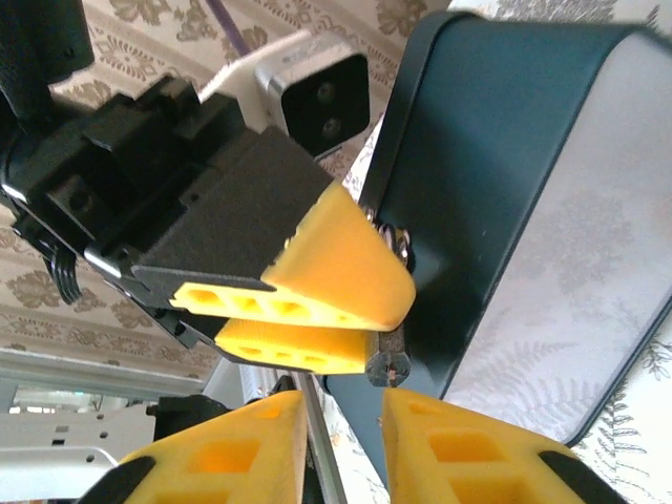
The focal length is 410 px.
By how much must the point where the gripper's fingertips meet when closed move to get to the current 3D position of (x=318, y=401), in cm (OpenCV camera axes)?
(-2.3, 12.2, 33.8)

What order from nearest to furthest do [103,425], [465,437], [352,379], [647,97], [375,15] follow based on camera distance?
[465,437] → [647,97] → [352,379] → [103,425] → [375,15]

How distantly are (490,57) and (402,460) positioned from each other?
10.9 cm

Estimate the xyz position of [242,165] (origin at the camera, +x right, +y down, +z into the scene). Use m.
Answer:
(-0.028, -0.025, 0.116)

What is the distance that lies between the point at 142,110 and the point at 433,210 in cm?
9.4

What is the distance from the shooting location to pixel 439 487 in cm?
5.6

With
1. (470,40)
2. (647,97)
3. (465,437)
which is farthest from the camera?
(470,40)

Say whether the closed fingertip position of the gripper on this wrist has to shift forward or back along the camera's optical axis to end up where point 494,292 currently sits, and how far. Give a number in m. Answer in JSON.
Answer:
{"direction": "forward", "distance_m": 0.024}

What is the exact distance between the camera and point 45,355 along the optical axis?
0.634 metres

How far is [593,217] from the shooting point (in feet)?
0.396

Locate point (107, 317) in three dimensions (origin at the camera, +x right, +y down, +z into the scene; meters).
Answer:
(-0.360, 0.102, 0.632)

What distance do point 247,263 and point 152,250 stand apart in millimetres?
26

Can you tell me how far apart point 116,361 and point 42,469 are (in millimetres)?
422

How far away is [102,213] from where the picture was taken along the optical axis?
0.382 ft

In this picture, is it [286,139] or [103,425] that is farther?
[103,425]

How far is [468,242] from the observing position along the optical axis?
0.123 meters

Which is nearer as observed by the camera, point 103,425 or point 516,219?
point 516,219

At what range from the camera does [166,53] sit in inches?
18.58

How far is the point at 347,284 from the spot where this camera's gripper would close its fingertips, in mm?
30

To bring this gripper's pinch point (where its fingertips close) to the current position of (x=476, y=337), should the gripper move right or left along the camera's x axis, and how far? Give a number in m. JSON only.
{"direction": "right", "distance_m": 0.041}

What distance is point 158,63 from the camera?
0.475 meters

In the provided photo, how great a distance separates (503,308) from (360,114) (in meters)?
0.107

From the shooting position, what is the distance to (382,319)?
0.108 metres

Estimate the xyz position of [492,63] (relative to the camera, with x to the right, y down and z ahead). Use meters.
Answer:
(0.044, -0.054, 0.117)

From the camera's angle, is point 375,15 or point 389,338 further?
point 375,15

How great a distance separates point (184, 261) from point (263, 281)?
0.021 metres

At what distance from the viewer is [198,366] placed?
0.738 meters
